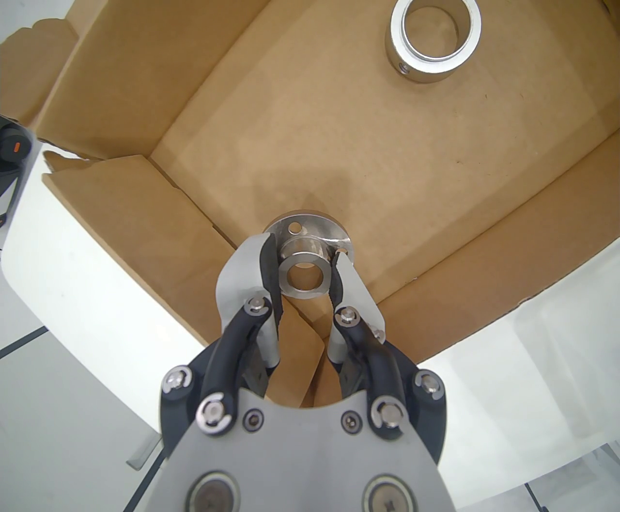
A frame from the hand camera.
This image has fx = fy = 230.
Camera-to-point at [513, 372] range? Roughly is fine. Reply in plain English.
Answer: 7 inches or so.
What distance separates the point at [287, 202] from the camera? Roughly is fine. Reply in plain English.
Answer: The camera is 7 inches from the point at [287, 202].
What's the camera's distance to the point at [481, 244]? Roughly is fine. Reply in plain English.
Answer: About 6 inches.
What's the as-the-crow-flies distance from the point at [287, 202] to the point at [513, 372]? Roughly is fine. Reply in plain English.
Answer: Roughly 9 inches in a straight line.
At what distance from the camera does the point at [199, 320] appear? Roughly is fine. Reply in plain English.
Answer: That's 5 inches.
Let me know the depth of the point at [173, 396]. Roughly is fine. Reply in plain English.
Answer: 3 inches or so.
